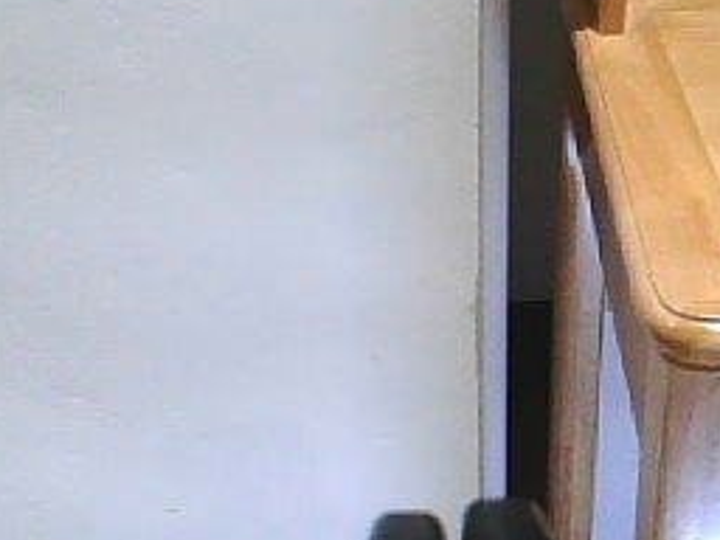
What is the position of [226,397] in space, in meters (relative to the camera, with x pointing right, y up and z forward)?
(-0.084, -0.081, 0.887)

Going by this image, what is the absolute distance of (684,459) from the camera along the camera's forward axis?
0.56 m

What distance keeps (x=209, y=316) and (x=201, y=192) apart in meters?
0.09

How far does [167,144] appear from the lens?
2.617 ft

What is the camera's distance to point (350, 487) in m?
0.92

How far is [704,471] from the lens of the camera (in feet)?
1.84

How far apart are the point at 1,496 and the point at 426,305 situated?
315 millimetres

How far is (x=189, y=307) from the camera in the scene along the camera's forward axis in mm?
854

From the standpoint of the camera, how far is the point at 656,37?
2.454ft

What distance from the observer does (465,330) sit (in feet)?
2.80

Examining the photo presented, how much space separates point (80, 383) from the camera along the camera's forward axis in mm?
886

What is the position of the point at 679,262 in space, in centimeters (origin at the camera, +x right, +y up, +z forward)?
(12.6, 0.3, 54.4)

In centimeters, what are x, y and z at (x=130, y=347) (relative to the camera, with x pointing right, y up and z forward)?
(-14.0, -4.8, 87.0)

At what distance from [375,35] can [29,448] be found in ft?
1.19

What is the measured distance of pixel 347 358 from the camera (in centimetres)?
86.7

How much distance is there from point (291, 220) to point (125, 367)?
15.0 centimetres

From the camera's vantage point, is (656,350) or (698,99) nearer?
(656,350)

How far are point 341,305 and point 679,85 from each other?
25.8 centimetres

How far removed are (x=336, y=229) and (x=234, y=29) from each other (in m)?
0.13
